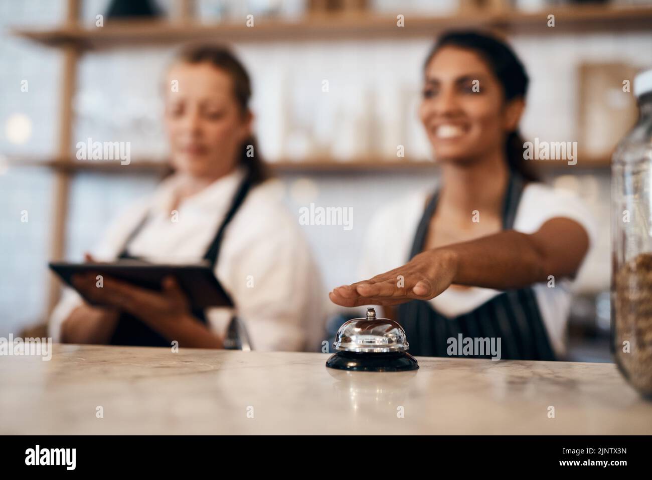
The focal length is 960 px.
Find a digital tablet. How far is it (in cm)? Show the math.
Pixel: (152, 278)
Edge pixels: (48, 263), (223, 288)
Size in the image = sqrt((223 - 48)**2 + (288 - 263)**2) = 177 px
Actual size ~ 27.3 cm
Depth = focal length * actual size / size in the image = 960 * 27.3 / 177 = 148.1 cm
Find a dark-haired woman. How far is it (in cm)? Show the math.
Pixel: (476, 222)
Edge pixels: (476, 34), (476, 355)
Size in the image = 355 - 34 = 321 px
Actual size ~ 54.9 cm
Depth = focal length * actual size / size in the image = 960 * 54.9 / 321 = 164.2 cm
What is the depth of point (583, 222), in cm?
154.8
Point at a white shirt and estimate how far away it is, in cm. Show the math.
Pixel: (241, 262)
Edge pixels: (118, 218), (321, 293)
Size in the image = sqrt((321 - 118)**2 + (293 - 218)**2) = 216 px
Actual size ~ 40.2 cm
Depth = focal length * actual size / size in the image = 960 * 40.2 / 216 = 178.7 cm
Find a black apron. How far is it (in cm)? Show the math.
Pixel: (487, 316)
Edge pixels: (437, 191), (501, 358)
Size in the image = sqrt((501 - 437)**2 + (358 - 191)**2) = 179 px
Actual size ~ 29.8 cm
Depth = focal length * actual size / size in the image = 960 * 29.8 / 179 = 159.8 cm
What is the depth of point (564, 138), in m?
2.310
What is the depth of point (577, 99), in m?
2.295
